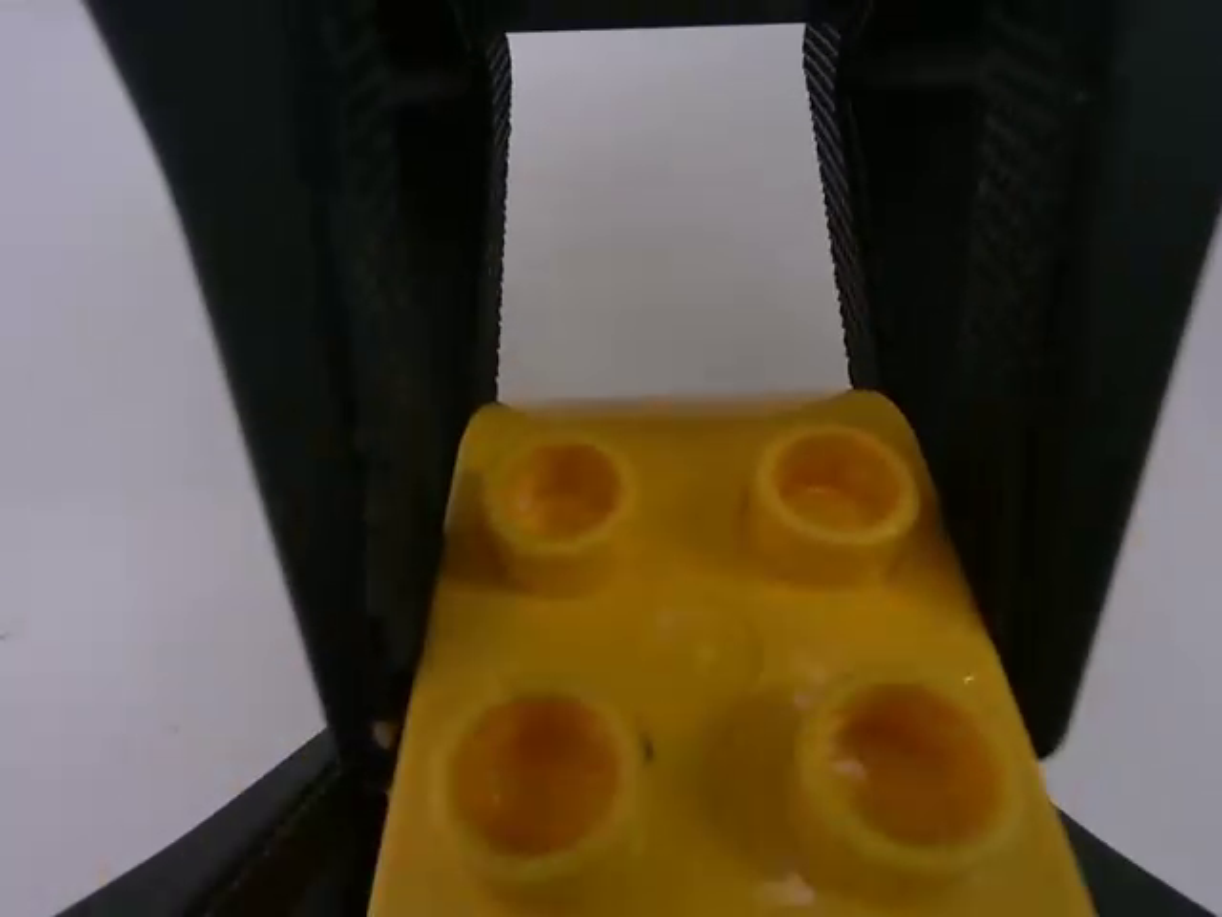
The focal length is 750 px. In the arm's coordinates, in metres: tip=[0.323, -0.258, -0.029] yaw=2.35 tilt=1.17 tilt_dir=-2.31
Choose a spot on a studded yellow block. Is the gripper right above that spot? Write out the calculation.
Studded yellow block: pixel (705, 648)
Where the gripper would land: (631, 736)
Error right in the image ≈ 0.011 m
Error up in the image ≈ -0.011 m, ignoring height (the point only appears above the landing spot because of the viewpoint)
Image right, in the arm's axes = (cos(yaw), sin(yaw)) = (cos(2.35), sin(2.35)) = (-0.703, 0.711)
Image up, in the arm's axes = (-sin(yaw), cos(yaw)) = (-0.711, -0.703)
Move = error right · image right + error up · image up = 0.011 · (-0.703, 0.711) + (-0.011) · (-0.711, -0.703) = (0.000, 0.016) m
New position = tip + move = (0.323, -0.258) + (0.000, 0.016) = (0.323, -0.242) m
Distance to move = √(0.000² + 0.016²) = 0.016 m
Lined up (within 0.02 m)? 0.016 < 0.02, so yes
